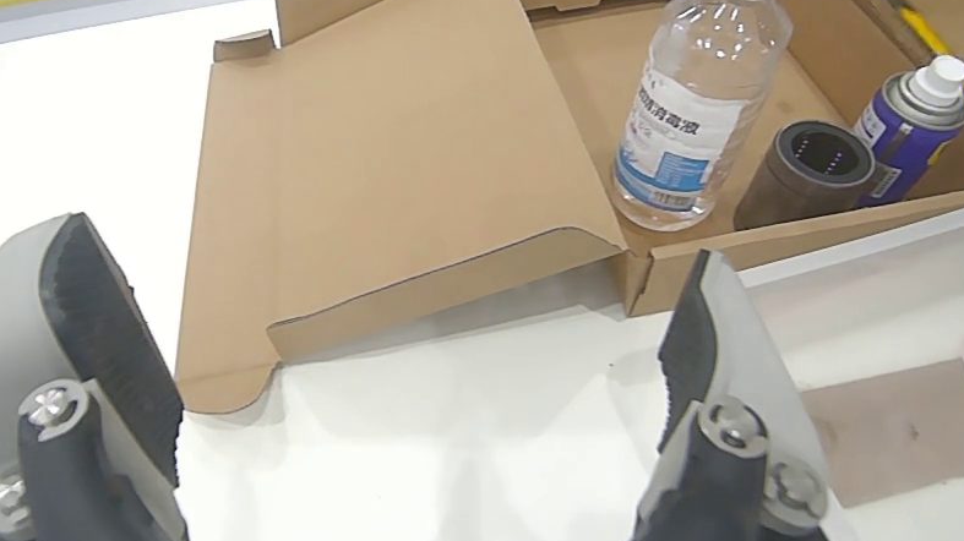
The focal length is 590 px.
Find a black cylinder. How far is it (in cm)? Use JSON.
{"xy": [809, 168], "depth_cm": 30.6}
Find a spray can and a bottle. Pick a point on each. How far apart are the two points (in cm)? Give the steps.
Spray can: at (913, 119), depth ≈ 28.9 cm
Bottle: at (698, 89), depth ≈ 28.8 cm
Difference in the image plane ≈ 11.6 cm
Depth difference = 28.9 − 28.8 = 0.1 cm
Total distance = √(difference in the image plane² + depth difference²) = √(11.6² + 0.1²) = 11.6 cm
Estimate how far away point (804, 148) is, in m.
0.327
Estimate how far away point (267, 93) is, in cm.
49.4
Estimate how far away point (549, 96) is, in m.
0.368
